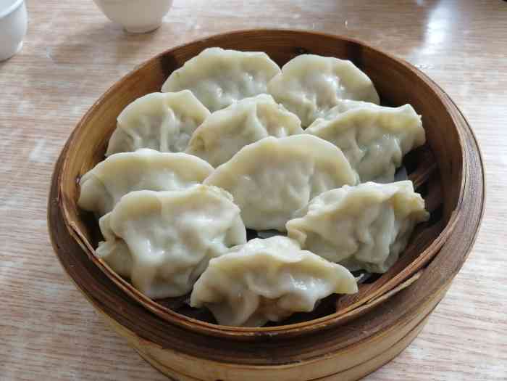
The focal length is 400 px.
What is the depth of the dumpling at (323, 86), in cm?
26.8
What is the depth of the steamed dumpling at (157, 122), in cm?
25.5
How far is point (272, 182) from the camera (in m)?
0.202
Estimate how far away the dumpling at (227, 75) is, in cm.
28.0
